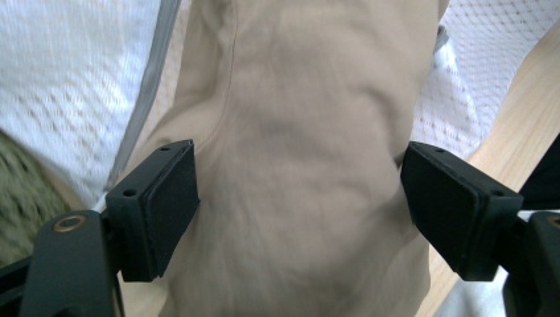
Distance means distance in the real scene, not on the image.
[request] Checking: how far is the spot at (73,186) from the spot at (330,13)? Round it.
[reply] 13 centimetres
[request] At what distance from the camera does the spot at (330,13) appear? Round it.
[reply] 8 centimetres
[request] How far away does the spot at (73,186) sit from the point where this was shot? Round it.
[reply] 13 centimetres
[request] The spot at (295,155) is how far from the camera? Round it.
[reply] 8 centimetres
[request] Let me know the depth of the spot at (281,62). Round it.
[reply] 9 centimetres
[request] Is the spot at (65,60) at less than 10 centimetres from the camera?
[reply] No
